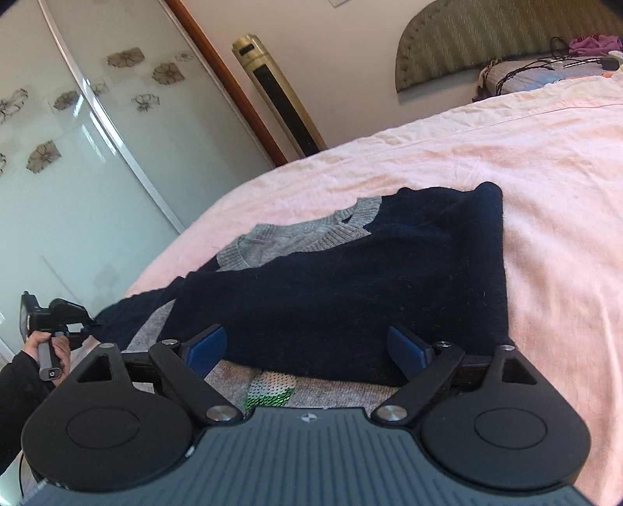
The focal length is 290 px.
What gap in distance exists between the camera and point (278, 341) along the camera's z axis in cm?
18.1

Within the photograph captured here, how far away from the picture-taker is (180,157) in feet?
3.480

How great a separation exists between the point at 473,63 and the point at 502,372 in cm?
124.5

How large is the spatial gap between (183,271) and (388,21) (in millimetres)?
1184

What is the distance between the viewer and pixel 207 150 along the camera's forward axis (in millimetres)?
1189

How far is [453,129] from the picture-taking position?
0.339 metres

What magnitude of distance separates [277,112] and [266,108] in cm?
29.5

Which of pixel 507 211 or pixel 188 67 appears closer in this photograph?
pixel 507 211

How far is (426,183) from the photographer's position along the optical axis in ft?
0.852

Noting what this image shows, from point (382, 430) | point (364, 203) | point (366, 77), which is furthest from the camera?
point (366, 77)

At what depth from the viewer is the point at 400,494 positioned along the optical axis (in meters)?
0.035

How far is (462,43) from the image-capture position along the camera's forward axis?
0.770m

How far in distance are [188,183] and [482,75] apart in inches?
48.12

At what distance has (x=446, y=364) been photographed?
0.257ft

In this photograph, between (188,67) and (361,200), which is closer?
(361,200)

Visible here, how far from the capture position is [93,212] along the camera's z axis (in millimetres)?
738

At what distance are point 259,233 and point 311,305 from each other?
19.5cm

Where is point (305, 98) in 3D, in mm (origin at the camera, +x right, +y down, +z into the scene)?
(-12, -782, 1234)

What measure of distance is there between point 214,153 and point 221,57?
0.593m

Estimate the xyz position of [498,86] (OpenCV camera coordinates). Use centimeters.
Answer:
(57.5, -53.3, 61.9)

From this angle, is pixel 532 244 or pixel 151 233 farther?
pixel 151 233

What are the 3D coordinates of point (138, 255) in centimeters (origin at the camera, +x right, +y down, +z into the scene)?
(-56.3, -2.5, 85.8)

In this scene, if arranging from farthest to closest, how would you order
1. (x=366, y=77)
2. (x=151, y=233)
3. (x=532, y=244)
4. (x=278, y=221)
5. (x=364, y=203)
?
(x=366, y=77) > (x=151, y=233) > (x=278, y=221) > (x=364, y=203) > (x=532, y=244)
